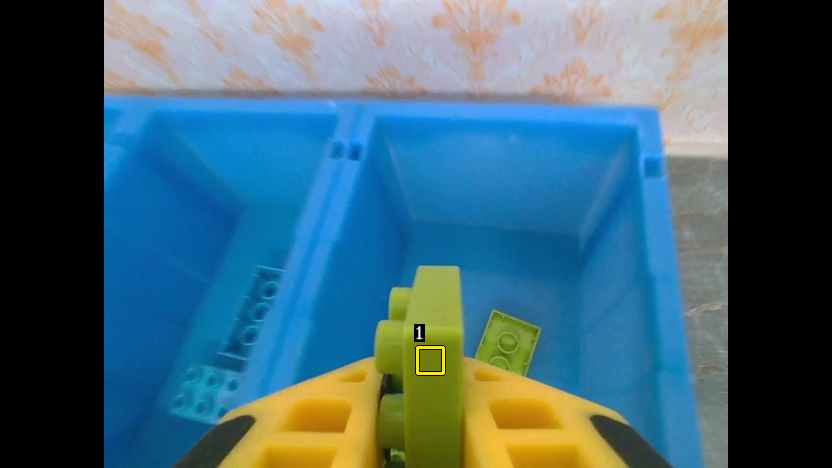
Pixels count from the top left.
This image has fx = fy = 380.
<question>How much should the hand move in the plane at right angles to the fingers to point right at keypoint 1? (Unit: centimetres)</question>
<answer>right: 0.1 centimeters and up: 2.6 centimeters</answer>
